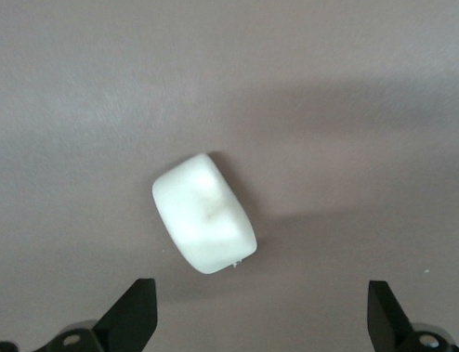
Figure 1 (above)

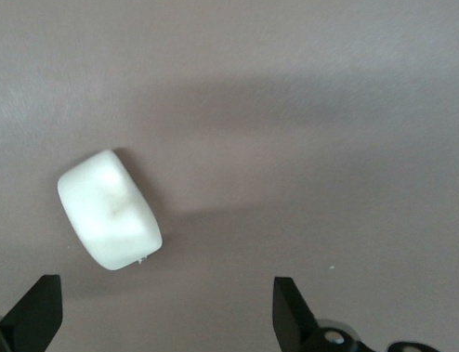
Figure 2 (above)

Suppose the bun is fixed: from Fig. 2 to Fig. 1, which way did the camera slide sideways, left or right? left
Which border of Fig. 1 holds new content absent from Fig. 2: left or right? left
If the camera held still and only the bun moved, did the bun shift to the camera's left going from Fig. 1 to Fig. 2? yes
